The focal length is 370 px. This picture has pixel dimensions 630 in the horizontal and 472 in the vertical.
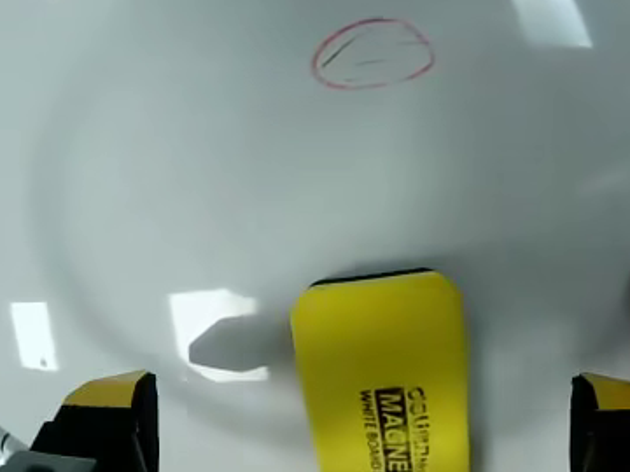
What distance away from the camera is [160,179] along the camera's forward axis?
140 mm

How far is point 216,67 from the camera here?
13.8cm

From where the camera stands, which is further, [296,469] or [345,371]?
[296,469]

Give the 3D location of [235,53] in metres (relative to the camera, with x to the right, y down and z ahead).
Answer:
(-0.035, -0.074, 0.137)

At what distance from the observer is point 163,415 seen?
13.7 centimetres

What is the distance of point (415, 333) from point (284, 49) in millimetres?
115

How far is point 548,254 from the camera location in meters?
0.12

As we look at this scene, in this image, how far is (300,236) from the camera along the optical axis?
13.0 centimetres

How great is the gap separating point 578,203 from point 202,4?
184 mm

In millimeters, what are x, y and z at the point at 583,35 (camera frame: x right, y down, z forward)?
(118, -91, 115)

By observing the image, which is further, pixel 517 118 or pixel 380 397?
pixel 517 118

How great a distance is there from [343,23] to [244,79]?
46mm

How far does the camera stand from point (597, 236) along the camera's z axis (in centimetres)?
11.3

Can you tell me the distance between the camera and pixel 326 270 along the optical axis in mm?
129

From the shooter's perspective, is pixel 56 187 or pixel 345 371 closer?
pixel 345 371

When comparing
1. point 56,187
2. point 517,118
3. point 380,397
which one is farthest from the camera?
point 56,187

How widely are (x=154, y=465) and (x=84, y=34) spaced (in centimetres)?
20.4

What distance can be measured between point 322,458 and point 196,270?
81 millimetres

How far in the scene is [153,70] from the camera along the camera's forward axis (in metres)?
0.14

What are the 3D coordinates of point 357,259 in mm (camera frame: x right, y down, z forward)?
(15, 8, 127)

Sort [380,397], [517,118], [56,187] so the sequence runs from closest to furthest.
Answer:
[380,397]
[517,118]
[56,187]

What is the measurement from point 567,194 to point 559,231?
1.5 cm

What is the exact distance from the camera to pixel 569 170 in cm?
11.6
